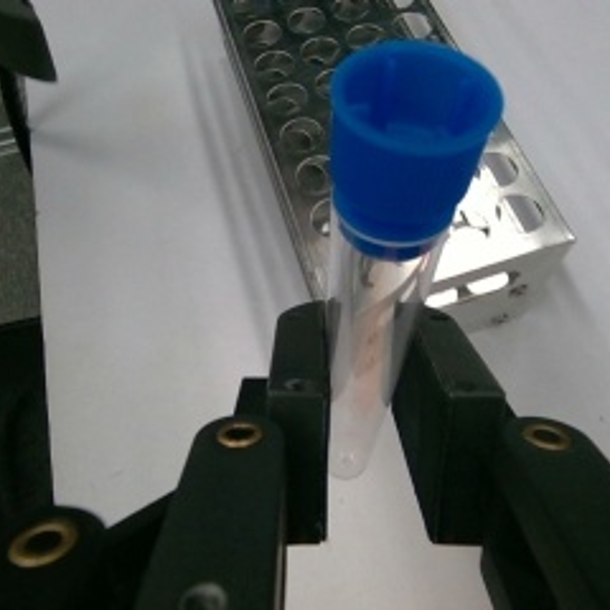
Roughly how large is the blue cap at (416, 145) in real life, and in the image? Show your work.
Actual span ~ 2.0 cm
Edges: (416, 41), (416, 242)
Apparent span = 242 - 41 = 201 px
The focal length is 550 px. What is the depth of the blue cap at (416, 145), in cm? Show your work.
Distance = focal length * actual span / apparent span = 550 * 2.0 / 201 = 5.5 cm
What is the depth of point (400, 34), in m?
0.268
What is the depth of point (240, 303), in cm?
29.5
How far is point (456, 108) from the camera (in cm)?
5.6
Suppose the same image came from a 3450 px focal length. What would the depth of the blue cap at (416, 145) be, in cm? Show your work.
Distance = focal length * actual span / apparent span = 3450 * 2.0 / 201 = 34.3 cm
